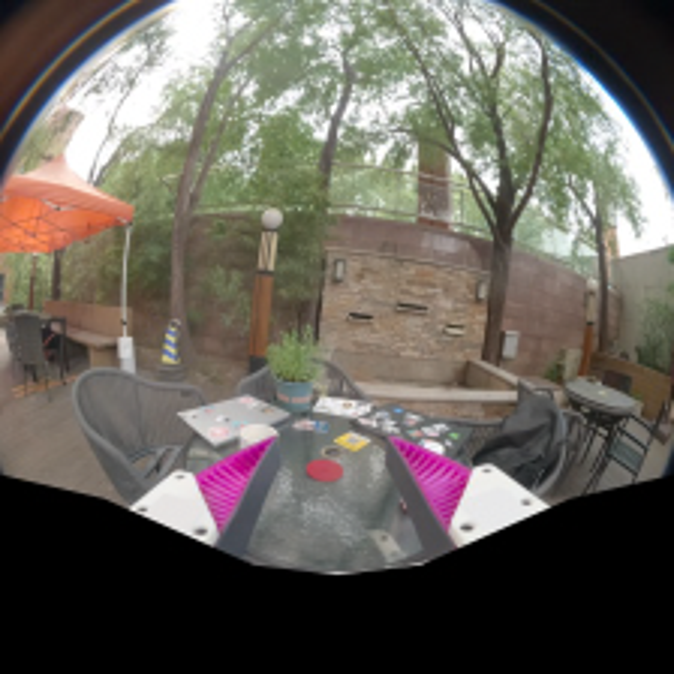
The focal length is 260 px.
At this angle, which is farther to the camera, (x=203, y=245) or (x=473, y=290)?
(x=473, y=290)

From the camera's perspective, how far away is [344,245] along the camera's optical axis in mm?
3389

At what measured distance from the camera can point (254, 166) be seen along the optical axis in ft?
9.056

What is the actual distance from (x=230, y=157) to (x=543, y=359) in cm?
601.2

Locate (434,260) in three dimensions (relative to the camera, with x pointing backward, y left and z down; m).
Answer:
(-3.456, -1.363, -1.068)

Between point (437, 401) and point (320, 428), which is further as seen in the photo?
point (437, 401)

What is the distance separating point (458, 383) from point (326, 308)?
7.596 feet

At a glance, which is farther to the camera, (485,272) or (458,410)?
(485,272)

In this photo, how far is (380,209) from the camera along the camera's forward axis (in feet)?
10.790

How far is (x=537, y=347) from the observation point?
144.23 inches

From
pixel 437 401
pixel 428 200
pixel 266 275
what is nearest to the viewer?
pixel 437 401

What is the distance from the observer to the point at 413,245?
341.7 cm

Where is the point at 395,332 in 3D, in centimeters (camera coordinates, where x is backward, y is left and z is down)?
(-358.4, -78.8, -4.2)

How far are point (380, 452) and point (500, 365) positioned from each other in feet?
12.924

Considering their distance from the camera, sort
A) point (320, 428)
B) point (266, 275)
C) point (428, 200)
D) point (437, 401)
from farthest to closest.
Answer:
point (428, 200)
point (266, 275)
point (437, 401)
point (320, 428)

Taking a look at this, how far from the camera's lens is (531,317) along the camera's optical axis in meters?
3.567

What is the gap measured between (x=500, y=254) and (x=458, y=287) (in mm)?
925

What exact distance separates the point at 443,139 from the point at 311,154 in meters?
2.027

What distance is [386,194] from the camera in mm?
3242

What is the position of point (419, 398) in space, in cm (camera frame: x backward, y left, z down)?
(-193.9, -63.0, 49.0)

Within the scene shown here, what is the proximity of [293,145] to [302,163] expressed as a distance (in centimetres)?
32.7

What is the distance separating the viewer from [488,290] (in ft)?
11.516

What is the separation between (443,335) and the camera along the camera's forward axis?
11.851ft
